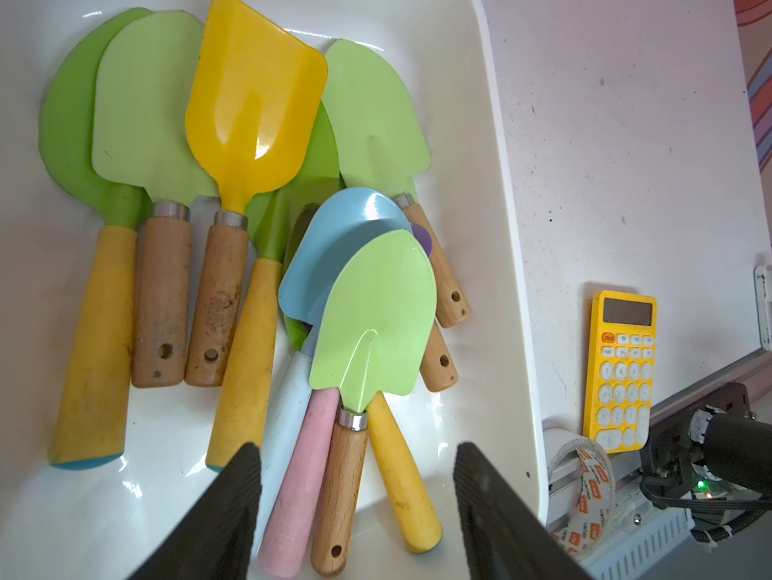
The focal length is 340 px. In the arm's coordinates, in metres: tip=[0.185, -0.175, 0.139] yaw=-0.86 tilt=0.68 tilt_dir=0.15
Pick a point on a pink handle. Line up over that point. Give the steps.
Pink handle: pixel (300, 478)
Where the gripper would land: (284, 387)
Offset right in the picture ≈ 0.010 m
Offset up in the picture ≈ -0.048 m
Picture right, in the arm's axes = (cos(yaw), sin(yaw)) = (cos(-0.86), sin(-0.86)) = (0.652, -0.758)
Picture up, in the arm's axes = (-sin(yaw), cos(yaw)) = (0.758, 0.652)
Move = offset right * picture right + offset up * picture up = 0.010 * (0.652, -0.758) + (-0.048) * (0.758, 0.652) = (-0.030, -0.039) m
Goal = tip + move = (0.185, -0.175) + (-0.030, -0.039) = (0.155, -0.214) m
Distance to move = sqrt((-0.030)^2 + (-0.039)^2) = 0.049 m
Lined up before moving (within 0.02 m)? 0.049 >= 0.02, so no
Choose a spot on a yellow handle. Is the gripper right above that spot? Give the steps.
Yellow handle: pixel (399, 478)
Where the gripper would land: (284, 387)
Offset right in the picture ≈ 0.070 m
Offset up in the picture ≈ -0.056 m
Picture right, in the arm's axes = (cos(yaw), sin(yaw)) = (cos(-0.86), sin(-0.86)) = (0.652, -0.758)
Picture up, in the arm's axes = (-sin(yaw), cos(yaw)) = (0.758, 0.652)
Move = offset right * picture right + offset up * picture up = 0.070 * (0.652, -0.758) + (-0.056) * (0.758, 0.652) = (0.003, -0.090) m
Goal = tip + move = (0.185, -0.175) + (0.003, -0.090) = (0.188, -0.265) m
Distance to move = sqrt(0.003^2 + (-0.090)^2) = 0.090 m
Lined up (within 0.02 m)? 0.090 >= 0.02, so no
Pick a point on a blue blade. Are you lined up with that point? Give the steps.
Blue blade: pixel (343, 222)
Where the gripper would land: (284, 387)
Offset right in the picture ≈ 0.028 m
Offset up in the picture ≈ 0.086 m
Picture right, in the arm's axes = (cos(yaw), sin(yaw)) = (cos(-0.86), sin(-0.86)) = (0.652, -0.758)
Picture up, in the arm's axes = (-sin(yaw), cos(yaw)) = (0.758, 0.652)
Move = offset right * picture right + offset up * picture up = 0.028 * (0.652, -0.758) + 0.086 * (0.758, 0.652) = (0.083, 0.035) m
Goal = tip + move = (0.185, -0.175) + (0.083, 0.035) = (0.268, -0.140) m
Distance to move = sqrt(0.083^2 + 0.035^2) = 0.090 m
Lined up (within 0.02 m)? 0.090 >= 0.02, so no
